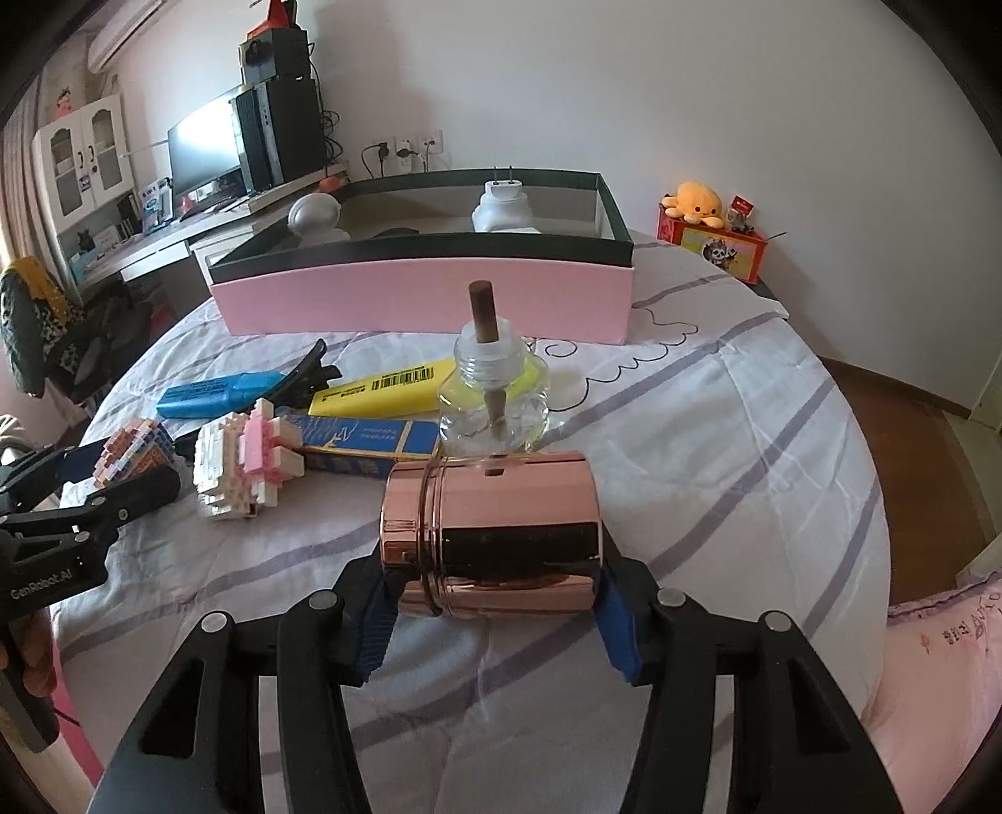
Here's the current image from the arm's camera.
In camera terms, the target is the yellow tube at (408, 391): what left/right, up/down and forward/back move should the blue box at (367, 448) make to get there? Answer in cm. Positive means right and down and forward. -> (+1.2, -2.3, +2.1)
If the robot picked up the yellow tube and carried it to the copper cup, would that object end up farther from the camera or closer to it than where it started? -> closer
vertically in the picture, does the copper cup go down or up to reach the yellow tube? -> up
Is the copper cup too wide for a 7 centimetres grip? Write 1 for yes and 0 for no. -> 0
